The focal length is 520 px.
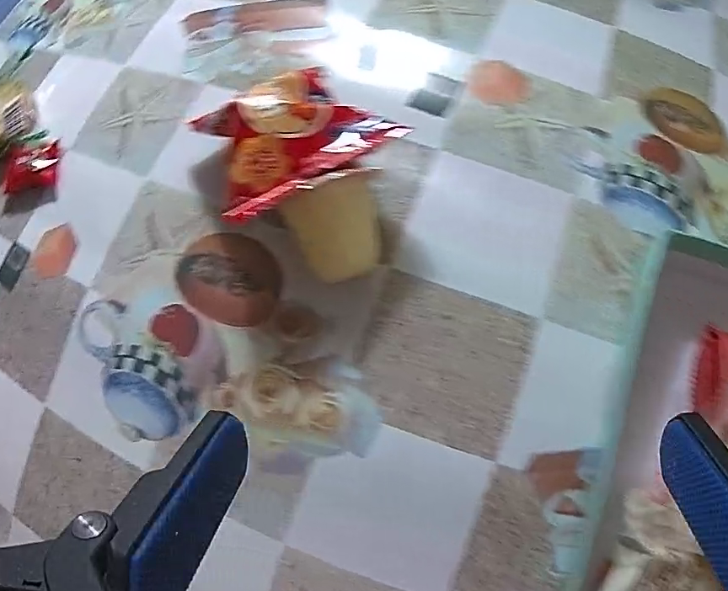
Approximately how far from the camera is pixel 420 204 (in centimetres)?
22.4

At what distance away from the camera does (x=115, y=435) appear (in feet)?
0.679

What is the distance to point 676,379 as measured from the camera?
0.187 m

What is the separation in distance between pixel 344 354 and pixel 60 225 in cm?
16.9

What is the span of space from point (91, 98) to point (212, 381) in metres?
0.191

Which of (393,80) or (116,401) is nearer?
(116,401)

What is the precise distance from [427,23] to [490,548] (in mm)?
260

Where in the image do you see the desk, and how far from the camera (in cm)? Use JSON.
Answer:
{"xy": [453, 359], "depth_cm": 20.3}

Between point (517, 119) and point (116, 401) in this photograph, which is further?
point (517, 119)

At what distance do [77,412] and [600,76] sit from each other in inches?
12.24

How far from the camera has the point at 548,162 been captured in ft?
0.735

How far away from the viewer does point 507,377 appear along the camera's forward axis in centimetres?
19.9

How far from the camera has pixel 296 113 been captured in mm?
189

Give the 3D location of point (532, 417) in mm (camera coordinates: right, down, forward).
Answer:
(65, 49, 193)

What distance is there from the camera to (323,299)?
0.216 m

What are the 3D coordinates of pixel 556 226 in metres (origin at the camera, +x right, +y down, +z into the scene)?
(0.084, -0.030, 0.215)

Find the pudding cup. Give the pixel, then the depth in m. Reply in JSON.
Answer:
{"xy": [318, 199], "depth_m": 0.187}

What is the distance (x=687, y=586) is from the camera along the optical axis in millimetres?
146

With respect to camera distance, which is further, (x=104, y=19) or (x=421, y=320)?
(x=104, y=19)
